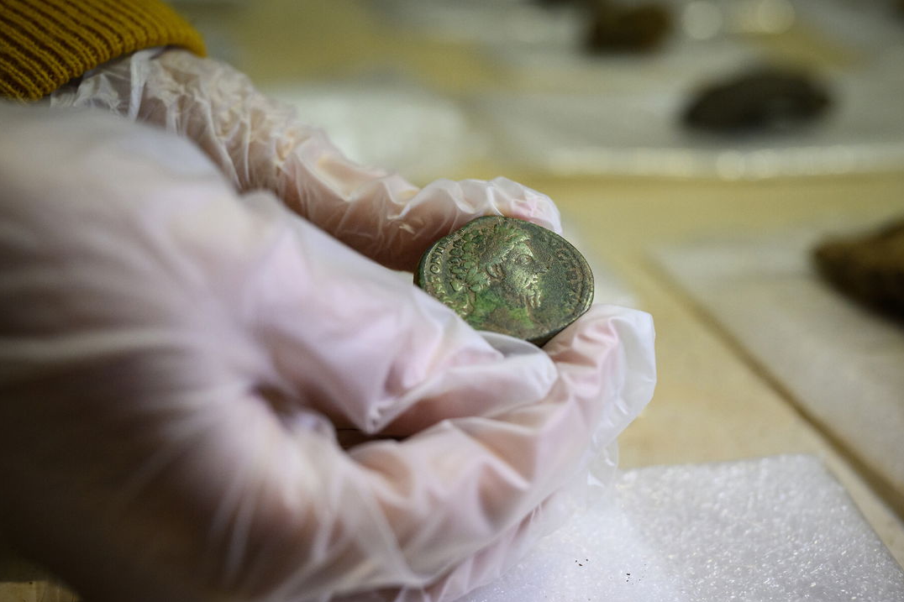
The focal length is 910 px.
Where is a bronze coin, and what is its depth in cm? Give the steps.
Location: (508, 277)
Edge pixels: (422, 259), (591, 295)
Size in the image = sqrt((591 - 422)^2 + (295 - 259)^2) = 173 px
Physical size: about 3.1 cm
Distance = focal length * physical size / size in the image = 910 * 3.1 / 173 = 16.3 cm
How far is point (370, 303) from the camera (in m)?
0.137
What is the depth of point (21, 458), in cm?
12.2
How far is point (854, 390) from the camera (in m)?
0.224
